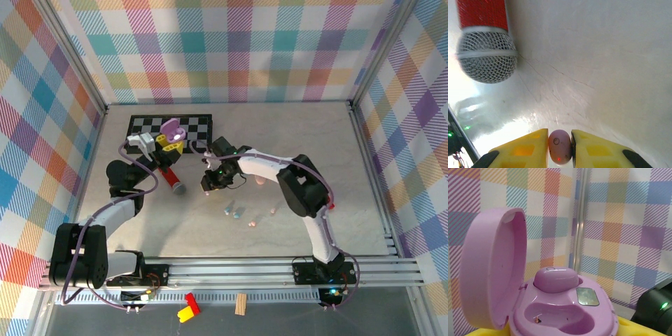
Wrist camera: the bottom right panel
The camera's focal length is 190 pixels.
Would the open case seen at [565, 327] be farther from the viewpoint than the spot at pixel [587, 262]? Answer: nope
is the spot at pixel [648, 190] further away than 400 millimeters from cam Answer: yep
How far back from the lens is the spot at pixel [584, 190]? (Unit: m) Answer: 0.904 meters
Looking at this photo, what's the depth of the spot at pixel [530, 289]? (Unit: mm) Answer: 82 millimeters
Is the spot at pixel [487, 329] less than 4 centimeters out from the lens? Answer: nope
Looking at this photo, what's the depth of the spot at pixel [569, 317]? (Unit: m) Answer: 0.068 meters
